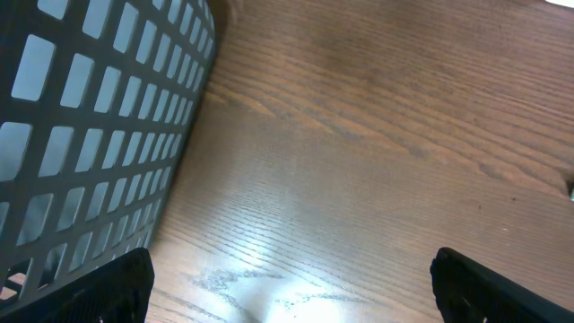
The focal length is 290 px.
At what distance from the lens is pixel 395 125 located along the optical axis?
336mm

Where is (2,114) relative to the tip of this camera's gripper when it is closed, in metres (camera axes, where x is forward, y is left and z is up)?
(0.017, 0.111, 0.052)

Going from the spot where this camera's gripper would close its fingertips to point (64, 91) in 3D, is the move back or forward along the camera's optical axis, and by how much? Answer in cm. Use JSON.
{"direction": "forward", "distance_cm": 4.2}

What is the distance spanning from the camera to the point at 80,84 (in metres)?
0.14

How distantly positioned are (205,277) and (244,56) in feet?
0.90

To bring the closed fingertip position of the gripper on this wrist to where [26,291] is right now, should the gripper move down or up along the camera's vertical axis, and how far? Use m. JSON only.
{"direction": "down", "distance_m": 0.035}

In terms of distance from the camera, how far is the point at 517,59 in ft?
1.06

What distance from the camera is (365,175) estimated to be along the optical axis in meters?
0.34

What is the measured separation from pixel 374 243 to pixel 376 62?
0.693 ft

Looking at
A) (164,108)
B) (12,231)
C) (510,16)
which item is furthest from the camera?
(510,16)

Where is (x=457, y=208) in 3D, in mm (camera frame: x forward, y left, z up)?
(334, -194, -53)

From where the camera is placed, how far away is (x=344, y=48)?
1.107 ft

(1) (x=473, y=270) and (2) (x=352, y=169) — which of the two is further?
(2) (x=352, y=169)

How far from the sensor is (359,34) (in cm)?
33.6

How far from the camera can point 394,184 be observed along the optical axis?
33.9 centimetres

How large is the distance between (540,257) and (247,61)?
0.41m

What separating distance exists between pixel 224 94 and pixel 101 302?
0.985ft

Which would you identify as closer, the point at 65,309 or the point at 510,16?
the point at 65,309

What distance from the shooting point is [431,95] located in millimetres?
332

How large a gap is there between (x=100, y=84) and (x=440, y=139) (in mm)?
328

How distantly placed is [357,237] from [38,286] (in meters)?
0.29

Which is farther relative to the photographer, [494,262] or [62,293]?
[494,262]

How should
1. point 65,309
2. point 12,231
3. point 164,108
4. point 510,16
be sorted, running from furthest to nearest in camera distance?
1. point 510,16
2. point 164,108
3. point 12,231
4. point 65,309

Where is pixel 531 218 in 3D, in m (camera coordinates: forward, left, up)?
(0.328, -0.275, -0.064)

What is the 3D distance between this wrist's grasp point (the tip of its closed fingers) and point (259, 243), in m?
0.27

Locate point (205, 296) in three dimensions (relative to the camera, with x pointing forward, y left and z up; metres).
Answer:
(0.360, 0.105, -0.166)

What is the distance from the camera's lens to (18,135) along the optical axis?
12.2 centimetres
